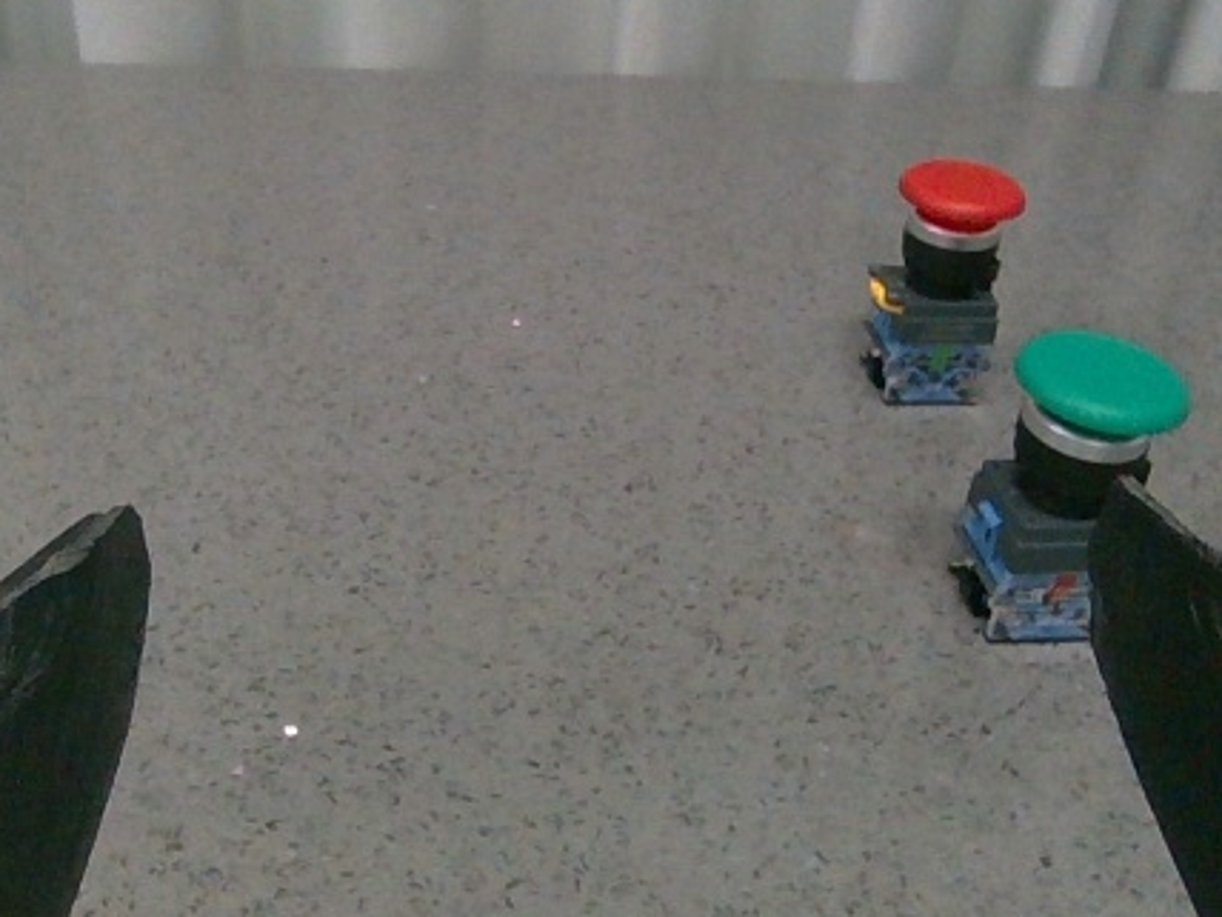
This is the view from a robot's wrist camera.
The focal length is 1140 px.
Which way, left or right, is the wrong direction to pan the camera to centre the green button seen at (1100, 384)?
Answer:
left
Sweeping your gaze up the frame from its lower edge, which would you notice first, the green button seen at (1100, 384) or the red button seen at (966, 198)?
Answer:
the green button
